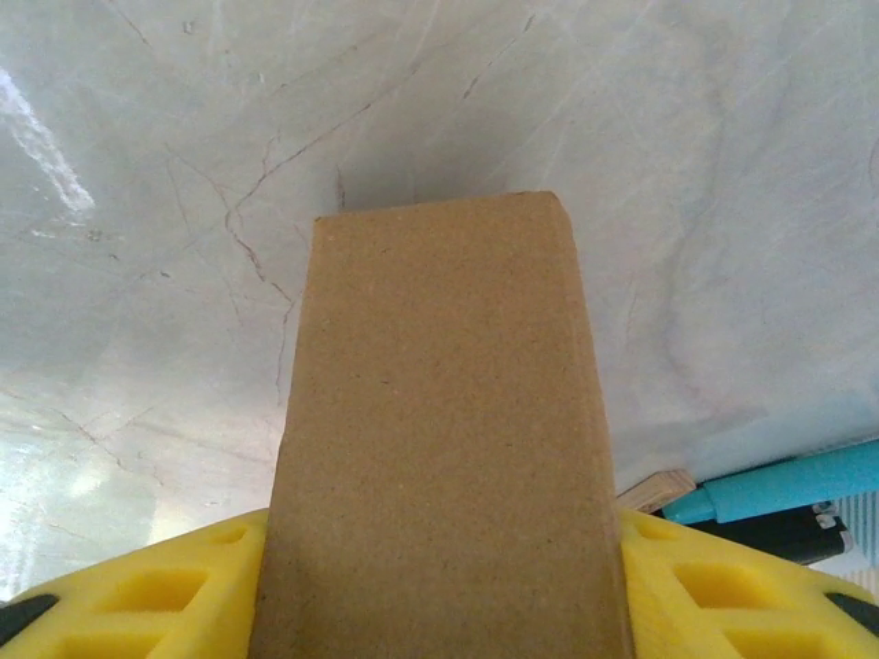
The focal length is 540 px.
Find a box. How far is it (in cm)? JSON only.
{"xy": [444, 515], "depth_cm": 7.5}
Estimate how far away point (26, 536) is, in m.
0.254
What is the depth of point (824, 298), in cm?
21.0
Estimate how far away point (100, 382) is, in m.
0.164
